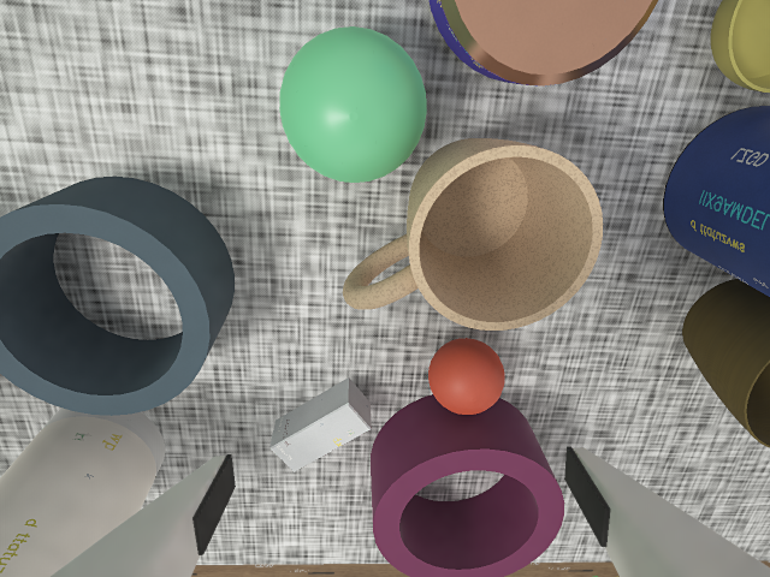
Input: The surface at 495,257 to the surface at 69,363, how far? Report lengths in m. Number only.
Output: 0.21
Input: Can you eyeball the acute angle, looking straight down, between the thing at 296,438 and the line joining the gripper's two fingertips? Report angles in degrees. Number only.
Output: 31
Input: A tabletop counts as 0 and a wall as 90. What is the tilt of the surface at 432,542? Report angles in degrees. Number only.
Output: 90
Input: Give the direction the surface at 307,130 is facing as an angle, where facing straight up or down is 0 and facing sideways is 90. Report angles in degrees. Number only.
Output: 38
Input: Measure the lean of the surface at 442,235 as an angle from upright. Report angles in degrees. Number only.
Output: 90
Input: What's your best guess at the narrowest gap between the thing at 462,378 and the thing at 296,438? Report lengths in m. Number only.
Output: 0.04
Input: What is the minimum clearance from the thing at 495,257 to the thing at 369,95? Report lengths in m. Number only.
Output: 0.01
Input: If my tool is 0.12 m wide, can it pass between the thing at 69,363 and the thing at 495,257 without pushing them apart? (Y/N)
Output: N.
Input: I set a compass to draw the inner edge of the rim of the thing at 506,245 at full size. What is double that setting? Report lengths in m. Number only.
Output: 0.06
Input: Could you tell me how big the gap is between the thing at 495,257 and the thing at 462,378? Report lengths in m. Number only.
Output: 0.04
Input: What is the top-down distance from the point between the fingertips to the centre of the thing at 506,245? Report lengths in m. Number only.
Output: 0.07
